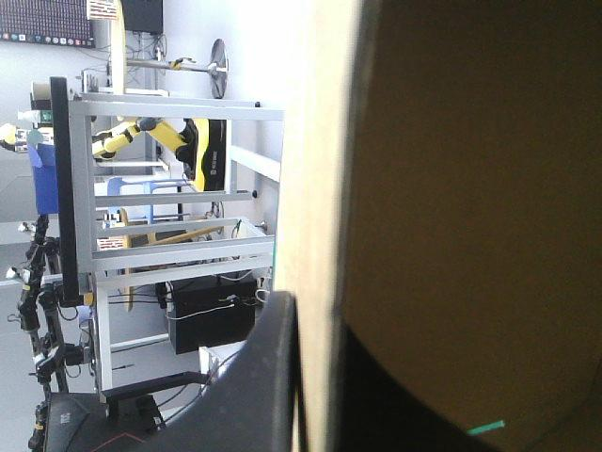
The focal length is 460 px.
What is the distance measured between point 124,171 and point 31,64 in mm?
1362

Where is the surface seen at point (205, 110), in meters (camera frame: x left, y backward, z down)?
(0.404, -2.057, -0.407)

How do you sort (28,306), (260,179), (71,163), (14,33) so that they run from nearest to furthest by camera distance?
(71,163) → (28,306) → (260,179) → (14,33)

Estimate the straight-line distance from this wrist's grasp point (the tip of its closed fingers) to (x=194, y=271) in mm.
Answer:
2556

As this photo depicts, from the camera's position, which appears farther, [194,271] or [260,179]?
[260,179]

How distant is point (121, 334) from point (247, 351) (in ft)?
12.113

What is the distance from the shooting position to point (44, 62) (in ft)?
15.583

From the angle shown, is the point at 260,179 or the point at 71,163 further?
the point at 260,179

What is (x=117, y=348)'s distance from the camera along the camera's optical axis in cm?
326.6

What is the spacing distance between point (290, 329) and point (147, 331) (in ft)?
11.959

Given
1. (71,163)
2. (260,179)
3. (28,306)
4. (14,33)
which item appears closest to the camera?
(71,163)

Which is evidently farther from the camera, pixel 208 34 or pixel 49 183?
pixel 208 34

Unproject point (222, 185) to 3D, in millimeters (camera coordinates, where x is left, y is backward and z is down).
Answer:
(600, -3734, -135)

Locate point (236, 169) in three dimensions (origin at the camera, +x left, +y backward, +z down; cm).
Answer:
(47.8, -366.4, -26.7)

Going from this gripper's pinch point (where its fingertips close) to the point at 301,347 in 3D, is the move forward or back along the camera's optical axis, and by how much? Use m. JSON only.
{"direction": "back", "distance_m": 0.023}

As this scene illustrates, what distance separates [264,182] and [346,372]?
3199 mm

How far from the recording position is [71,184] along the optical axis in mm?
1824

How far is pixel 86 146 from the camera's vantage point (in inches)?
72.26

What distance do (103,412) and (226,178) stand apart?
1997 mm

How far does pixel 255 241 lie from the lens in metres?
2.706

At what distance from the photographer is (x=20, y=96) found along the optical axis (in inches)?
185.51

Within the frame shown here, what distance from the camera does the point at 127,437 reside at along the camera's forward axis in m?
1.812

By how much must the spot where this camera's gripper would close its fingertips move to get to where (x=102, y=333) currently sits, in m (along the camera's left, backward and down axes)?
(0.944, -2.158, 0.605)

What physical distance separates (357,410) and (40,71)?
552.4 cm

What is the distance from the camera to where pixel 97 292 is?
2197 millimetres

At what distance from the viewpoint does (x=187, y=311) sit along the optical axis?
3075 mm

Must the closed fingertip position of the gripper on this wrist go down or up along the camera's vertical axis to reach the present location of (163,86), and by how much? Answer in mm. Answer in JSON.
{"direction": "up", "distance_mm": 1313}
